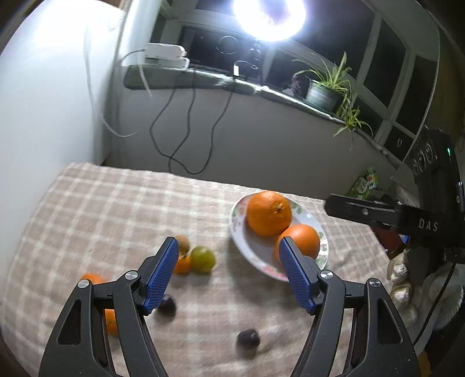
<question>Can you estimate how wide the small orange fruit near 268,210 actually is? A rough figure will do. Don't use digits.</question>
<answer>seven centimetres</answer>
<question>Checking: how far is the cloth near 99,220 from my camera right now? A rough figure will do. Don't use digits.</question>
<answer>twenty-two centimetres</answer>
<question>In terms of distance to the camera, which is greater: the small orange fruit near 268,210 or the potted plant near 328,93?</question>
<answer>the potted plant</answer>
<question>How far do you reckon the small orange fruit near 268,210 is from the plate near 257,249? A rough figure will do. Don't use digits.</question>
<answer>six centimetres</answer>
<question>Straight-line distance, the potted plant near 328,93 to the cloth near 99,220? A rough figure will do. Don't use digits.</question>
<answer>eighty-one centimetres</answer>
